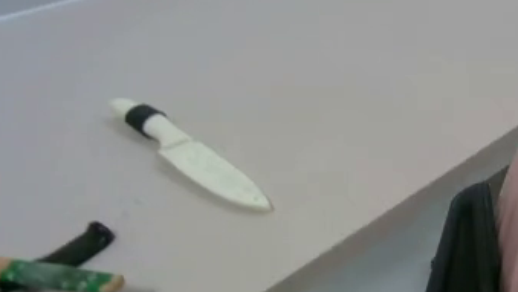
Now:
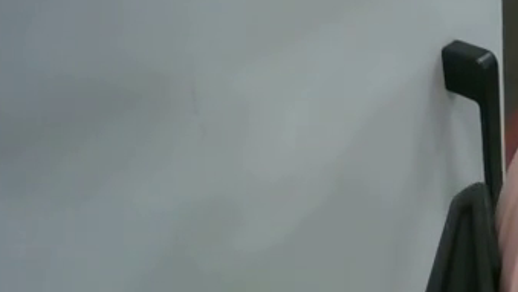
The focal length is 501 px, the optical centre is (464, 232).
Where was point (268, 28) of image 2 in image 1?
[354, 286]
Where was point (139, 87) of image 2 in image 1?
out of view
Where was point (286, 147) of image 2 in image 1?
out of view
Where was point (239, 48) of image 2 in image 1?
out of view
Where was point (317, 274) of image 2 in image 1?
out of view
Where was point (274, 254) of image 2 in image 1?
out of view
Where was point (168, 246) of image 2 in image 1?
out of view
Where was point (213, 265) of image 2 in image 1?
out of view
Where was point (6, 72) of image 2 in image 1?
out of view
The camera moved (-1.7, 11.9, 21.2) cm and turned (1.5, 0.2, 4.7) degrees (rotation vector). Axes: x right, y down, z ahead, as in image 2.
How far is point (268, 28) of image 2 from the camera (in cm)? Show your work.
In image 1: (354, 286)
Lens distortion: small
Without the rotation = (354, 286) rotated by (-1.5, -0.2, -4.7) degrees = (357, 308)
Shift in y = 308 - 28 = 280 px
Pixels from centre = 308 - 232 = 76 px
Depth = (focal length × move down - pixels from centre × move ahead) / shift = (501 × 11.9 - 76 × 21.2) / 280 = (5961.9 - 1611.2) / 280 = 4350.7 / 280 = 15.5 cm
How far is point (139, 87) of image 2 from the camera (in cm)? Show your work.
In image 1: out of view, so can't triangulate
Depth by eye ≈ 13.3 cm
